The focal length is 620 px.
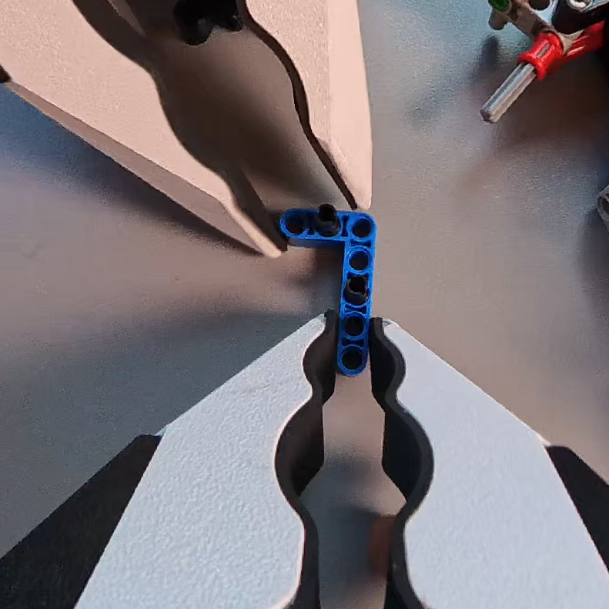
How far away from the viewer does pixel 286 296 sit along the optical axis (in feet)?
0.523

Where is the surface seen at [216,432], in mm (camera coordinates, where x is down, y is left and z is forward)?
(21, 13, 97)

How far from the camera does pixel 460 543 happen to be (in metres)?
0.073

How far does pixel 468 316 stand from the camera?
6.07 inches

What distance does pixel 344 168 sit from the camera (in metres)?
0.140

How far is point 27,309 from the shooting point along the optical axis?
165mm

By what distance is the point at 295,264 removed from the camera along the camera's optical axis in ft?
0.527

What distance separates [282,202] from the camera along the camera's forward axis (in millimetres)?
164

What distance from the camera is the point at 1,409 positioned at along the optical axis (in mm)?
160

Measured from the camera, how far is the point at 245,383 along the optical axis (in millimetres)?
108

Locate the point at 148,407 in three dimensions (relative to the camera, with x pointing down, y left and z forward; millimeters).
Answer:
(27, 38, 157)
